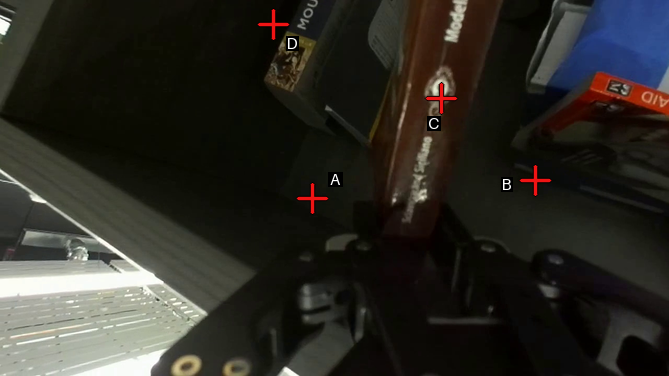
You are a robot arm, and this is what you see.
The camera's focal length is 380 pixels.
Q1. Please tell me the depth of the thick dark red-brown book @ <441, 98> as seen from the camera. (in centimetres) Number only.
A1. 12.5

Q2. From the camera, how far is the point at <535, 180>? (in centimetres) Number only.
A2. 43.9

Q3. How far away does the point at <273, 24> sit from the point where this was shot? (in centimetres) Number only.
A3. 40.1

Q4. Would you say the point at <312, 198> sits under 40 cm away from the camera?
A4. no

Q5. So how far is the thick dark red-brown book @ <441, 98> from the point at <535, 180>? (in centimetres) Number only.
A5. 37.0

